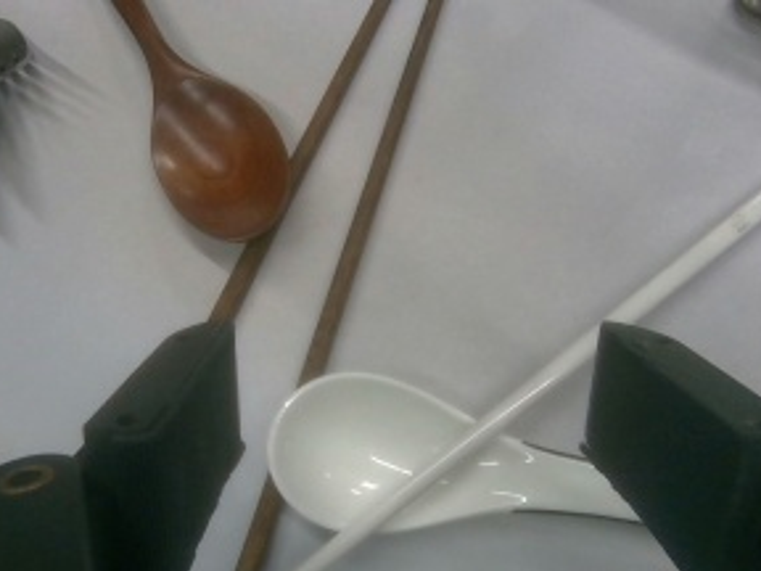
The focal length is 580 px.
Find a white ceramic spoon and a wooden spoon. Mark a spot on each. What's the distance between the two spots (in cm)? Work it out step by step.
White ceramic spoon: at (363, 429), depth ≈ 15.9 cm
Wooden spoon: at (220, 157), depth ≈ 17.3 cm
Difference in the image plane ≈ 9.0 cm
Depth difference = 17.3 − 15.9 = 1.4 cm
Straight-line distance = √(difference in the image plane² + depth difference²) = √(9.0² + 1.4²) = 9.1 cm
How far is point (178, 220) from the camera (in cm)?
19.1
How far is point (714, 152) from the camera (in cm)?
18.0
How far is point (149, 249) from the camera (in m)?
0.190
